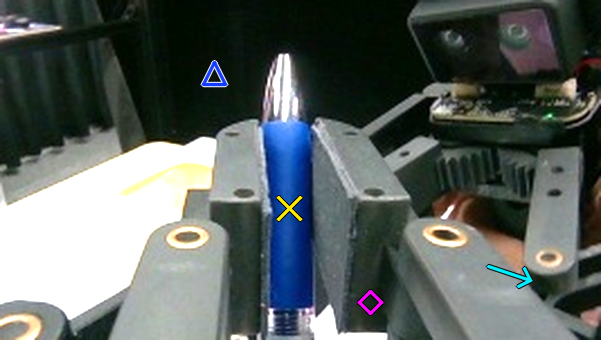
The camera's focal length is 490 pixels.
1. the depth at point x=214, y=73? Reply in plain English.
It's about 52.9 in away.
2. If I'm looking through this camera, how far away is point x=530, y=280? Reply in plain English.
Maybe 4.4 in.
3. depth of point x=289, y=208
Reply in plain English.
Its depth is about 4.0 in.
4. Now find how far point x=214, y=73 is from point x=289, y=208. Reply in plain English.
Roughly 50.9 in.
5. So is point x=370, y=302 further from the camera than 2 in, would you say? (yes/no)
yes
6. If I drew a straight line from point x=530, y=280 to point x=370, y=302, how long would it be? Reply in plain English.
approx 1.7 in
